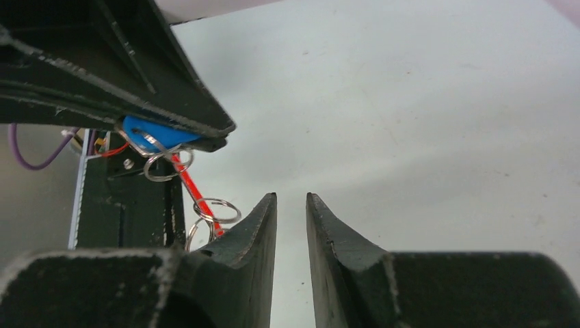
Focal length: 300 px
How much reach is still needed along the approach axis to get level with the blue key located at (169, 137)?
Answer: 0.7 centimeters.
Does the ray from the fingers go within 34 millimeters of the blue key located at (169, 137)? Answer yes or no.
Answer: No.
